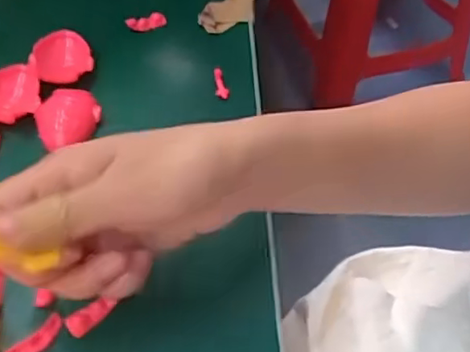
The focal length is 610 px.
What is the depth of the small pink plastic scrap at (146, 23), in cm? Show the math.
Edges: (126, 26), (166, 17)
True span ~ 2.9 cm
Span in pixels = sqrt((166 - 126)**2 + (26 - 17)**2) = 41 px
Distance from the camera = focal length * true span / span in pixels = 610 * 2.9 / 41 = 43.1 cm
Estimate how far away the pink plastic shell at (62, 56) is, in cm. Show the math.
Edges: (30, 59), (94, 58)
True span ~ 4.2 cm
Span in pixels = sqrt((94 - 30)**2 + (59 - 58)**2) = 64 px
Distance from the camera = focal length * true span / span in pixels = 610 * 4.2 / 64 = 40.0 cm
